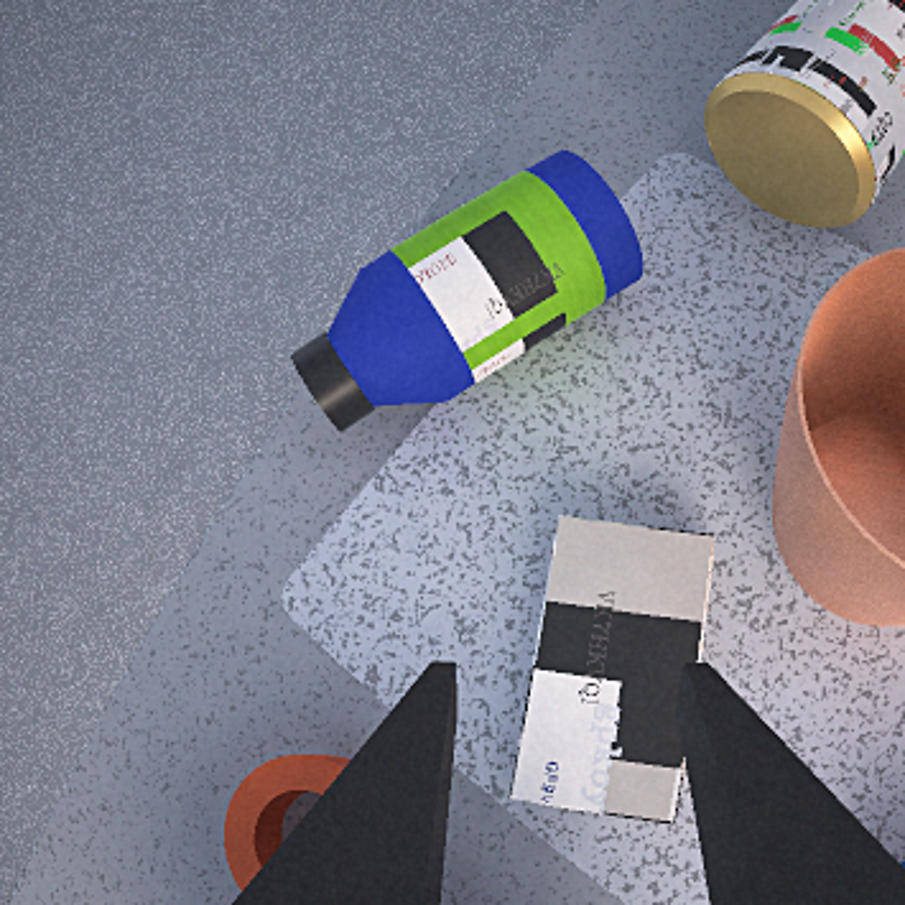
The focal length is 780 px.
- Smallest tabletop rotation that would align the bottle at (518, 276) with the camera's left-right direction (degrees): 31
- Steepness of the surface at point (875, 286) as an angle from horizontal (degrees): 87
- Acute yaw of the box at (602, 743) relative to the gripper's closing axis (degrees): 81
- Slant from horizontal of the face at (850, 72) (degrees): 18
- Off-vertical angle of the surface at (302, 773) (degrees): 90
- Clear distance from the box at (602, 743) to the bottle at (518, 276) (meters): 0.050
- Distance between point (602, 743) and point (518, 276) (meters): 0.134
